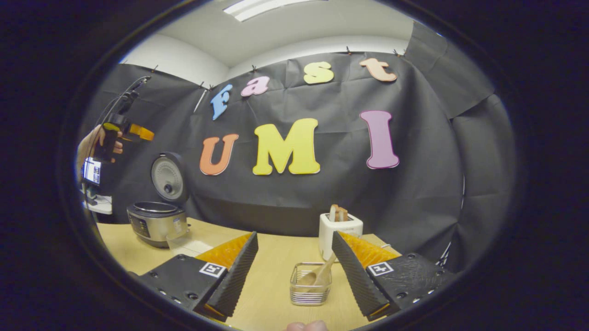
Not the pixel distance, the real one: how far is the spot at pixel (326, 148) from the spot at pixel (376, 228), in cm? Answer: 51.9 cm.
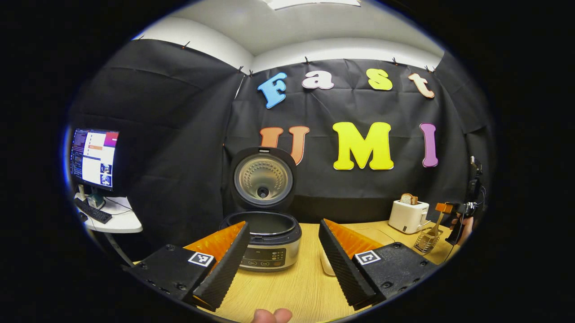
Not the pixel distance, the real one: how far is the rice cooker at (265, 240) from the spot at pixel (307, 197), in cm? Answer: 50.6 cm.
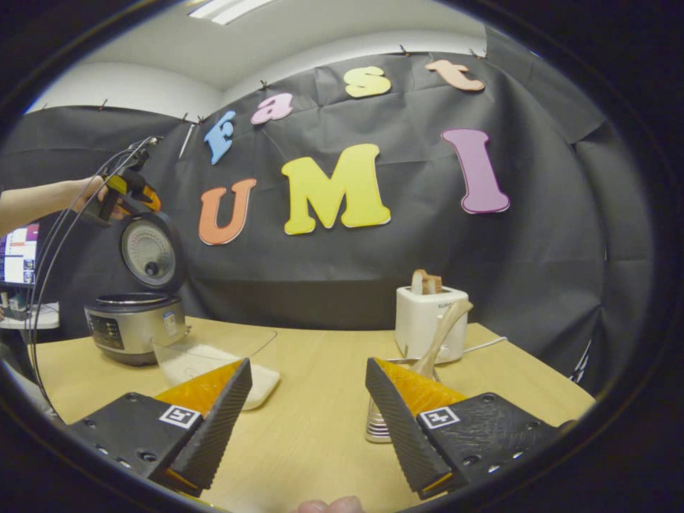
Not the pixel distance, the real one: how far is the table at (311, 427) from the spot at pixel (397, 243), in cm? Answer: 59.6 cm.
